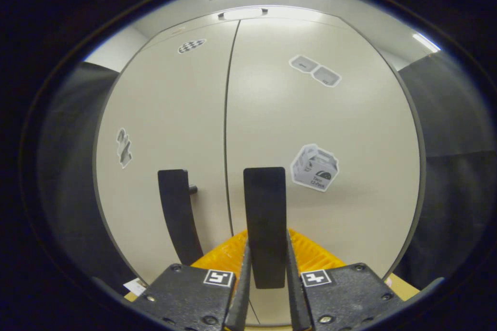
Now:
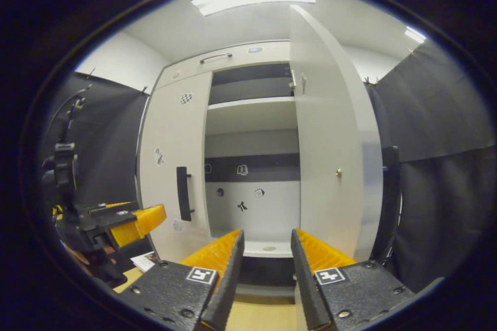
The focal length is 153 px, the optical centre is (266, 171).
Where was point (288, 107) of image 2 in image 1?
hidden
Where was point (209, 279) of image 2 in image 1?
on the gripper
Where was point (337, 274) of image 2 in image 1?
on the gripper
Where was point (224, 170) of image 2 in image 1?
hidden
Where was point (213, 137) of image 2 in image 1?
hidden
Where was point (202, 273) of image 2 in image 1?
on the gripper
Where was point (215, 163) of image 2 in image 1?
hidden
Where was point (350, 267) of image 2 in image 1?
on the gripper
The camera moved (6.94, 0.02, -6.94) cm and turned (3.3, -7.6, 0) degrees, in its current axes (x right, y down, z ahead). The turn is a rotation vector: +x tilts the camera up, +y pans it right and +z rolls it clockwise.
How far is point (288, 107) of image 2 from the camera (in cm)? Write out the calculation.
Match in image 1: hidden, so can't triangulate
Depth ≈ 34.7 cm
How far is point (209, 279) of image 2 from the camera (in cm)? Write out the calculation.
Match in image 1: it moves with the camera, so can't triangulate
Depth ≈ 5.6 cm
